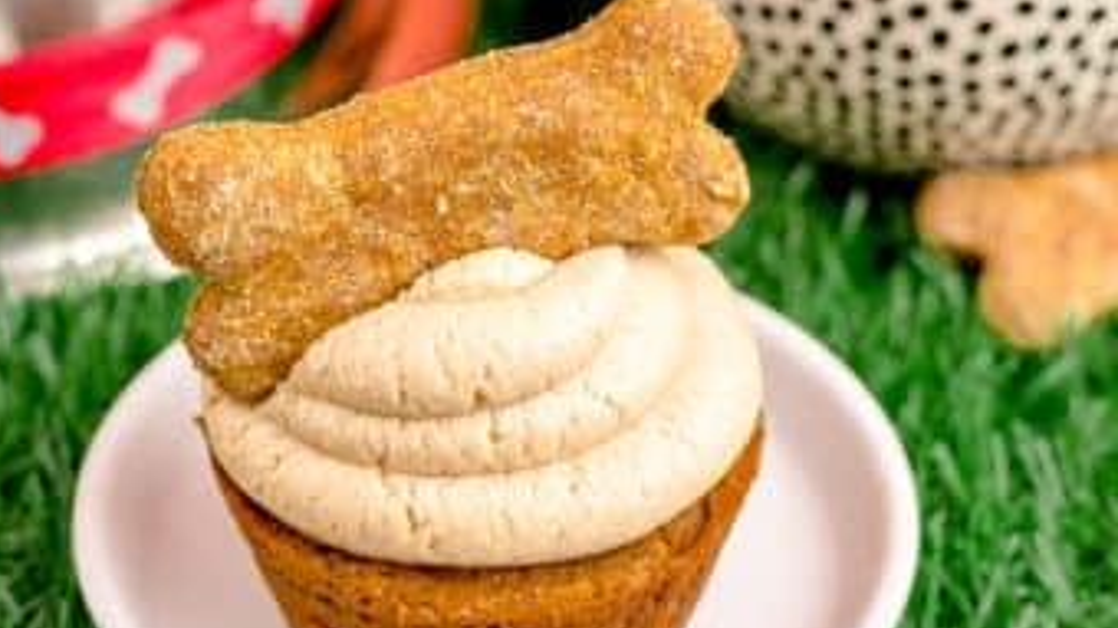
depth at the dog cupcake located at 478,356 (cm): 47
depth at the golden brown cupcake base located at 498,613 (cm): 48
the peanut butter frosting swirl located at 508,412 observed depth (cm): 48
